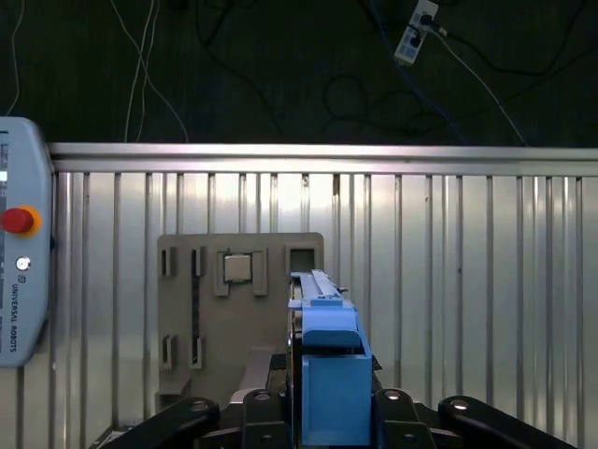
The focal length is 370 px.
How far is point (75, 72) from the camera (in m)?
1.312
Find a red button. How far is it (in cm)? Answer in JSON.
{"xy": [17, 220], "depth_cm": 41.5}
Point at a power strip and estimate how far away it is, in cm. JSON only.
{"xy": [412, 41], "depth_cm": 132.0}
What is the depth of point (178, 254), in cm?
46.0
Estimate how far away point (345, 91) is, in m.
1.319
